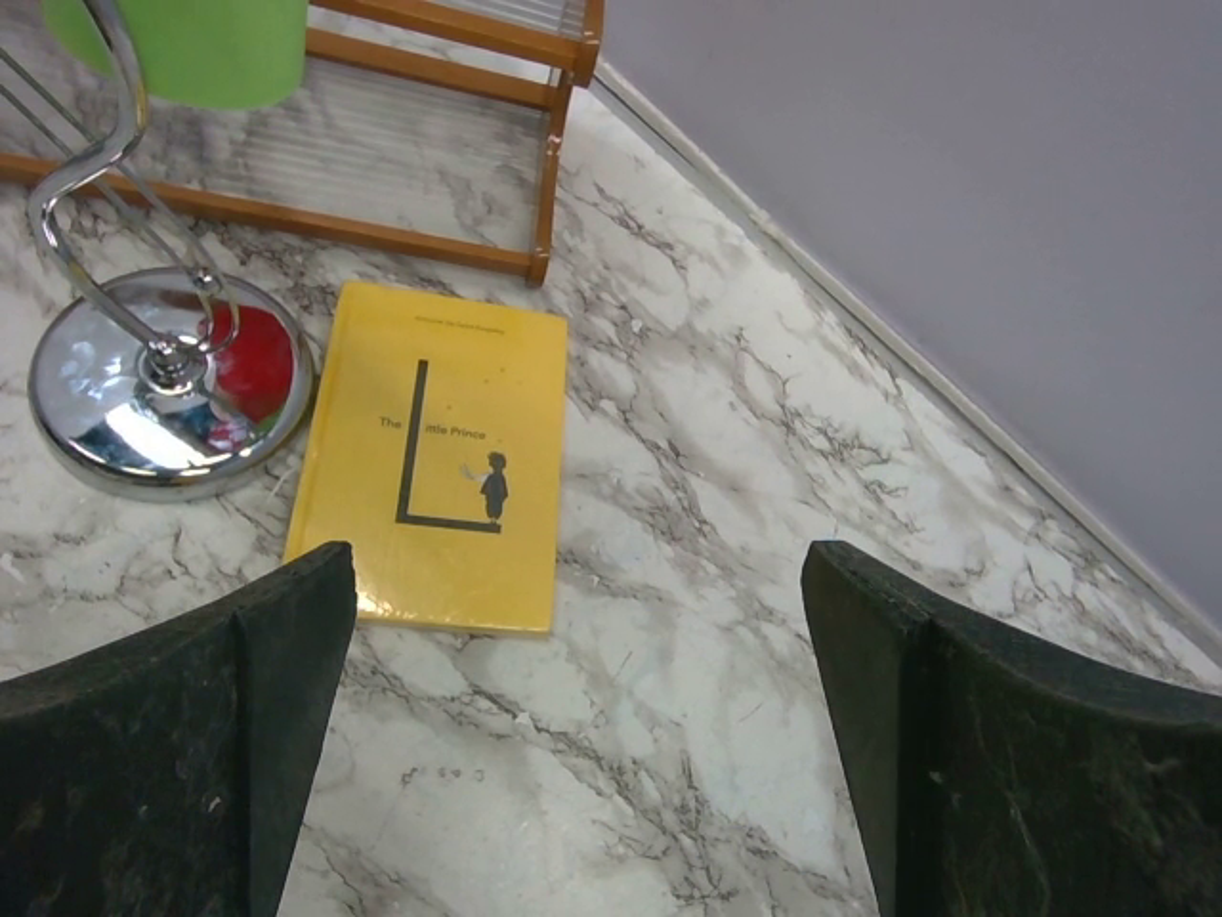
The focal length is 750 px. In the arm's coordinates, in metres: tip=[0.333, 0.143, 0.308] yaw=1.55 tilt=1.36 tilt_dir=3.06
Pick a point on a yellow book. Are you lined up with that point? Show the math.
Yellow book: at (440, 459)
Where the gripper would land, going straight down: (451, 736)
Gap right in the image ≈ -0.021 m
Gap up in the image ≈ 0.153 m
Image right, in the arm's axes = (cos(yaw), sin(yaw)) = (cos(1.55), sin(1.55)) = (0.021, 1.000)
Image up, in the arm's axes = (-sin(yaw), cos(yaw)) = (-1.000, 0.021)
Move = gap right · image right + gap up · image up = -0.021 · (0.021, 1.000) + 0.153 · (-1.000, 0.021) = (-0.153, -0.018) m
New position = tip + move = (0.333, 0.143) + (-0.153, -0.018) = (0.180, 0.125) m
Length of the move = √((-0.153)² + (-0.018)²) = 0.154 m
Lined up (within 0.02 m)? 0.154 ≥ 0.02, so no
